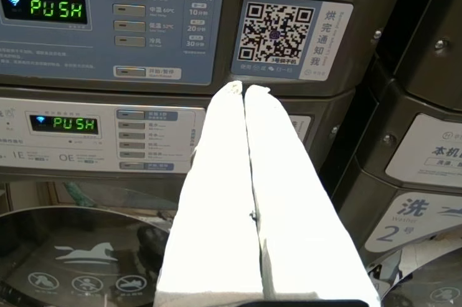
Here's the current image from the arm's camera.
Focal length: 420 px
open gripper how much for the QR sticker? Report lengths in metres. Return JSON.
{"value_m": 0.062}
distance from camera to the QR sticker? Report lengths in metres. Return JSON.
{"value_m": 0.380}
